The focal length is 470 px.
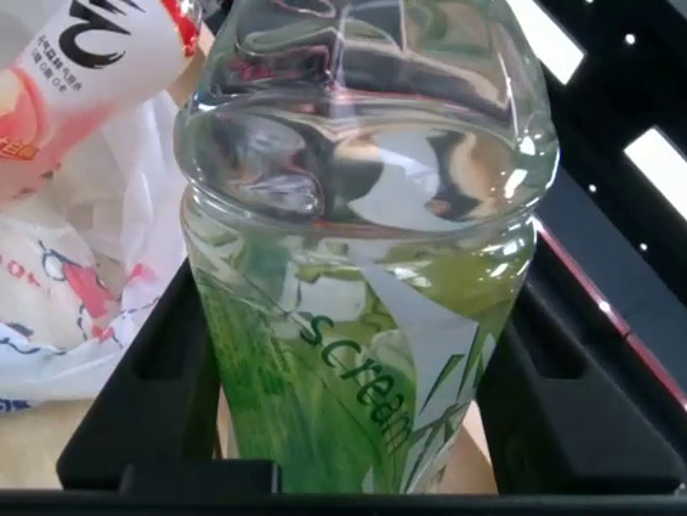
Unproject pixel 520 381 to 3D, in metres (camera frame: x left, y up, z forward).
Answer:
(-0.031, -0.022, 0.084)

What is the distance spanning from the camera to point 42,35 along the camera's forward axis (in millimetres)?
244

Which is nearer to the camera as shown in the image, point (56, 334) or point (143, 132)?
point (56, 334)

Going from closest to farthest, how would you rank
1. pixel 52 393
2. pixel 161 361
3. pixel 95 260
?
pixel 161 361 → pixel 52 393 → pixel 95 260

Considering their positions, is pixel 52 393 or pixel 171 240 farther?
pixel 171 240

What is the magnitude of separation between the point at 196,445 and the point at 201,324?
0.023 m

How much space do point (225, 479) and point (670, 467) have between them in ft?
0.200

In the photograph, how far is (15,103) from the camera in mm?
247

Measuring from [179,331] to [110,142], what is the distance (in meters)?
0.320

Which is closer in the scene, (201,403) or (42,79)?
(201,403)

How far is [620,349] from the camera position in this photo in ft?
6.111

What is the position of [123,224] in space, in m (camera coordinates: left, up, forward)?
(0.177, 0.027, 0.366)

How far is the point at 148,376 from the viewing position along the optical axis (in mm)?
80

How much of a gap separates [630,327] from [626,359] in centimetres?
21.0

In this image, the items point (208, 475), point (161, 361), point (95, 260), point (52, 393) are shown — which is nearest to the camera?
point (208, 475)

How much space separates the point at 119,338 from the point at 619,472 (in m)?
0.250

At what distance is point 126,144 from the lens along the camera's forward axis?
14.00 inches

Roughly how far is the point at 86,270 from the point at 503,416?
1.099 feet

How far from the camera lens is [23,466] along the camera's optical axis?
0.667 feet

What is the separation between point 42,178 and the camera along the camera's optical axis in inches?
11.02

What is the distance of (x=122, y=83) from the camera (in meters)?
0.257

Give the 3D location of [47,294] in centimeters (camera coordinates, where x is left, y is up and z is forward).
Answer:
(19.1, -2.4, 29.0)

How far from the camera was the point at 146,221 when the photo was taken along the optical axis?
367 millimetres
